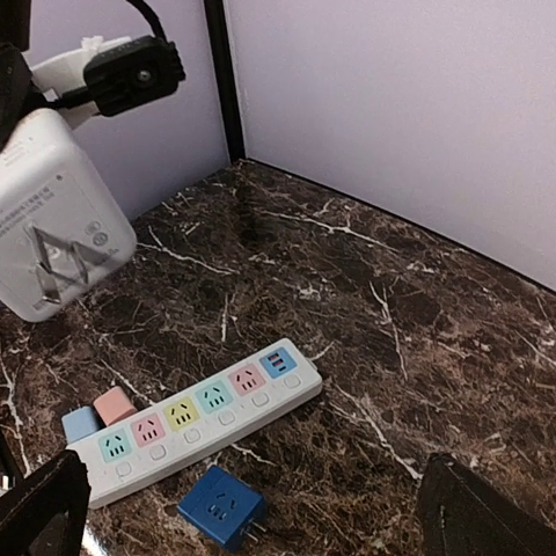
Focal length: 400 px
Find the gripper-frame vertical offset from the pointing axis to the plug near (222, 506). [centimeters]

Shift 22.8 cm down.

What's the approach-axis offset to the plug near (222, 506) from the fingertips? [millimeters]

132 mm forward.

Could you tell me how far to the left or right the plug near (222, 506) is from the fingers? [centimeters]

About 2.9 cm to the left, I think.

